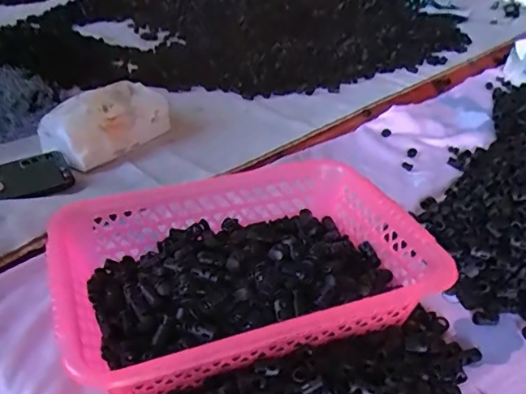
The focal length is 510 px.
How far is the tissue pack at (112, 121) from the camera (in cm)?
70.3
